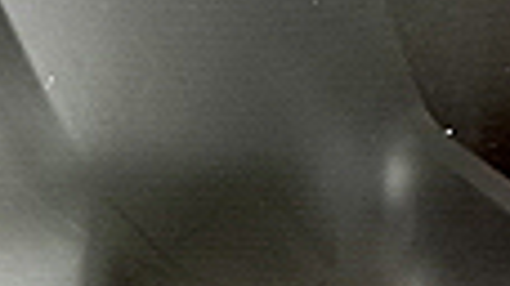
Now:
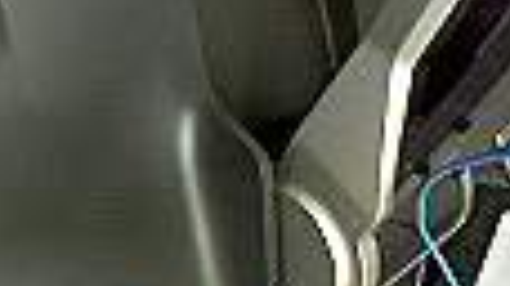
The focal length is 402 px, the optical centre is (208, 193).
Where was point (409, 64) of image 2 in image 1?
out of view
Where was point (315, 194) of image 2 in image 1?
out of view
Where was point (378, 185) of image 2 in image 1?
out of view
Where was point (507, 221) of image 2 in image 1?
out of view
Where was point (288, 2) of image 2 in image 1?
out of view
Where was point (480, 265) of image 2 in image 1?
out of view
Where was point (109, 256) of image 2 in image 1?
out of view
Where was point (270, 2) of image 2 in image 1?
out of view
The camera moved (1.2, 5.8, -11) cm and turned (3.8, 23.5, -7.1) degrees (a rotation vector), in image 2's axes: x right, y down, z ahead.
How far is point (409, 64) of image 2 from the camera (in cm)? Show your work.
Same point in image 1: out of view, so can't triangulate
Estimated depth ≈ 20.9 cm
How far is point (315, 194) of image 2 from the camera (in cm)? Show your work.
Same point in image 1: out of view, so can't triangulate
Estimated depth ≈ 25.2 cm
